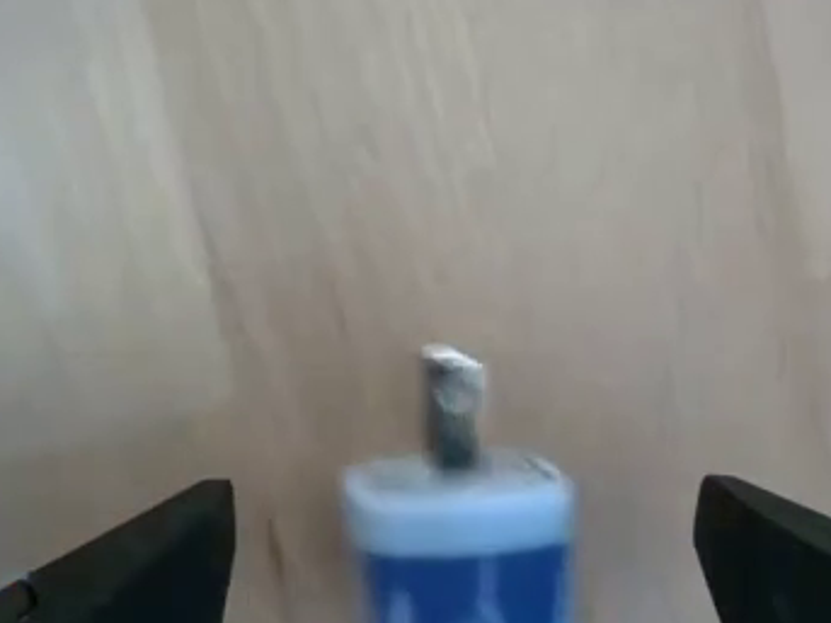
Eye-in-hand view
distance camera the blue clip seen at <456, 599>
a) 4.0 inches
b) 5.7 inches
c) 8.3 inches
d) 11.9 inches
a
